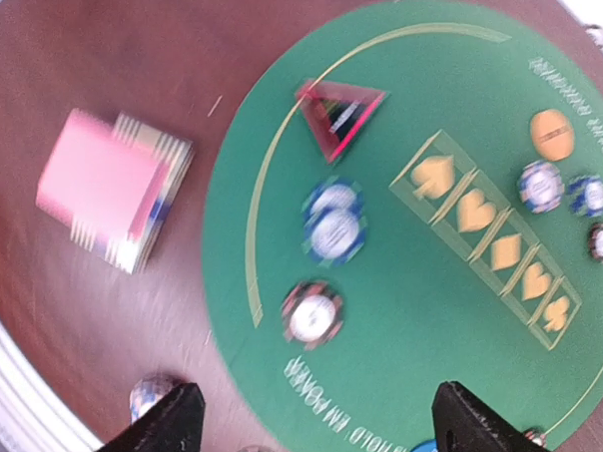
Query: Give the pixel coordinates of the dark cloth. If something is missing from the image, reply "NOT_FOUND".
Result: NOT_FOUND
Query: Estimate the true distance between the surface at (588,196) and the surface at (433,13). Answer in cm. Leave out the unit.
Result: 22.7
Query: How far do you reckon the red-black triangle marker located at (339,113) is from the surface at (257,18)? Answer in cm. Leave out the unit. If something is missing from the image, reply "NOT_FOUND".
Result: 11.7
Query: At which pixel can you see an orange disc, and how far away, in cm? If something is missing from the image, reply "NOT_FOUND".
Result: (554,135), 25.2 centimeters
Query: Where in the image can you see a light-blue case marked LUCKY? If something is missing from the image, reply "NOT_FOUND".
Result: NOT_FOUND
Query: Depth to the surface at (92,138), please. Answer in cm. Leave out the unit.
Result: 20.4
